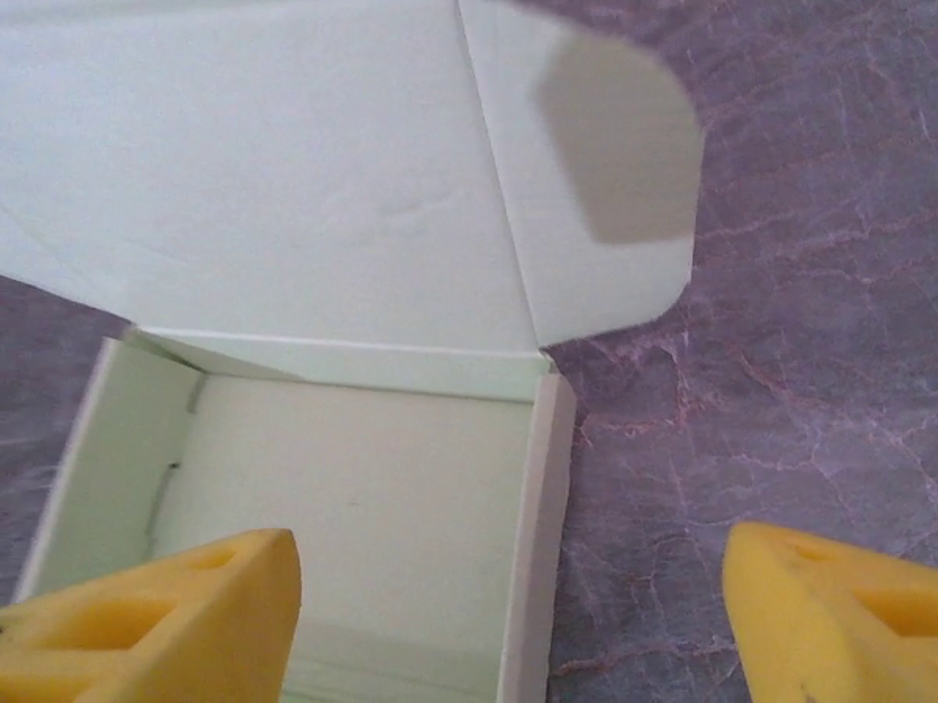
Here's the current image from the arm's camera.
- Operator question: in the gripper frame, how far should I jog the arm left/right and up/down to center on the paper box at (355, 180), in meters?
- Move 0.031 m left and 0.045 m up.
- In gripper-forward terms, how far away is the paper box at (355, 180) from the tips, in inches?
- Looks like 2.1 in.
